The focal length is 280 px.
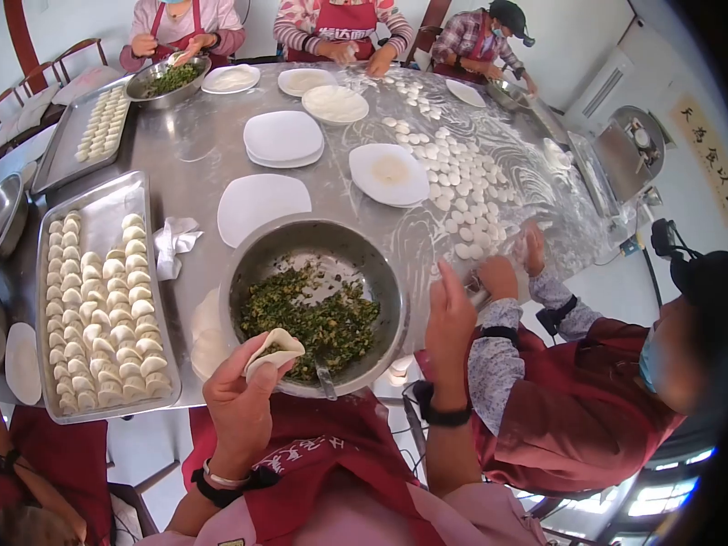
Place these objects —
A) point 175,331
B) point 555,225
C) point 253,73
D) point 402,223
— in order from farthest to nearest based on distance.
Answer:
point 555,225 > point 253,73 > point 402,223 > point 175,331

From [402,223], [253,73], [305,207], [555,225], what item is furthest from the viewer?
[555,225]

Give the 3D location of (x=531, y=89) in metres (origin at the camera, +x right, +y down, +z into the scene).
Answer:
(1.299, -1.305, 1.455)

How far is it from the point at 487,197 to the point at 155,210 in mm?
873

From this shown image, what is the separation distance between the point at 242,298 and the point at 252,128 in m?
0.420

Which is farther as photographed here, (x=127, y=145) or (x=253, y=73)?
(x=253, y=73)

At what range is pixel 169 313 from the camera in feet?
1.415

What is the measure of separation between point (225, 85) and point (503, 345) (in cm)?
98.9

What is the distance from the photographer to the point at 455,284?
345mm

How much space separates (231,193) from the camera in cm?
49.1

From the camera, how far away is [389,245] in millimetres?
577

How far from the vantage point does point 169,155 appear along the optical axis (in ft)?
1.701

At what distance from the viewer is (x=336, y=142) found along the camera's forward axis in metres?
0.654

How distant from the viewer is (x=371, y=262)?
49.3cm

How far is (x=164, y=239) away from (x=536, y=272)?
2.516ft

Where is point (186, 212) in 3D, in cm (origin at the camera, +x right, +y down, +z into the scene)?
(-36.6, -12.6, 48.5)

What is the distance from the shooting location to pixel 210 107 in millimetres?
614

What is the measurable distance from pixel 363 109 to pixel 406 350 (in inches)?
23.99

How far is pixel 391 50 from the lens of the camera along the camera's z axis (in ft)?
2.679

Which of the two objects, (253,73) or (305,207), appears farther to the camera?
(253,73)

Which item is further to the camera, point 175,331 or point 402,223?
point 402,223

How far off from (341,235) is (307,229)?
0.195 ft

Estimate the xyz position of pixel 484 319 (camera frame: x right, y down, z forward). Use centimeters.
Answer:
(23.0, 8.9, 49.1)
